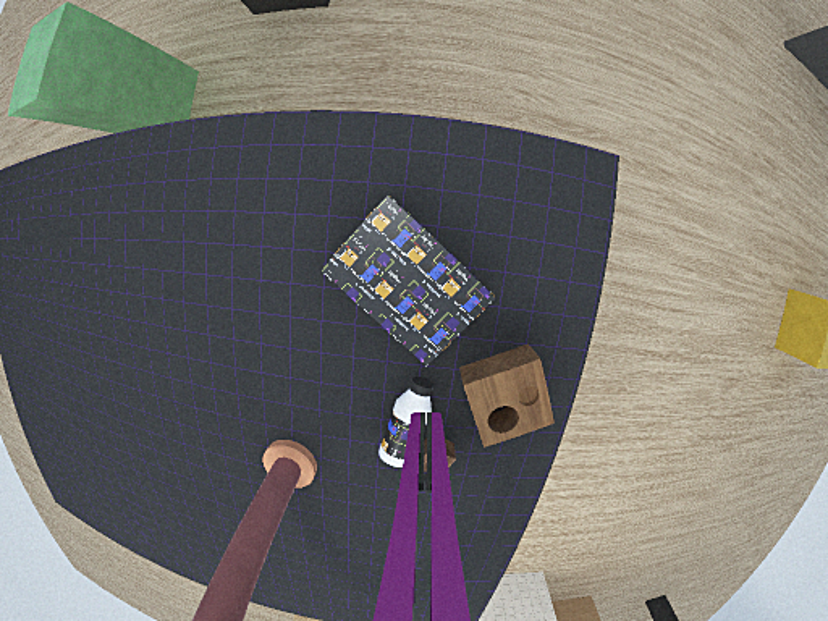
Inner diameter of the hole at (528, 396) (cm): 2.8 cm
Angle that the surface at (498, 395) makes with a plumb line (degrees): 90°
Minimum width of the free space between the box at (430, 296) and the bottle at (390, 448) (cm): 2.8 cm
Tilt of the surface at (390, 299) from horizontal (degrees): 0°
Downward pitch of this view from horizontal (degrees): 76°
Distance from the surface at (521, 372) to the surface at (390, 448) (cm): 20.3 cm
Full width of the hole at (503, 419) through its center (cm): 4.1 cm
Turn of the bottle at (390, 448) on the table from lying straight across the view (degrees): 72°
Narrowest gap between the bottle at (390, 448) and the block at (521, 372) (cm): 3.8 cm
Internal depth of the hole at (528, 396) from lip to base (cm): 0.8 cm
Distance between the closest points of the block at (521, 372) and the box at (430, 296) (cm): 4.5 cm
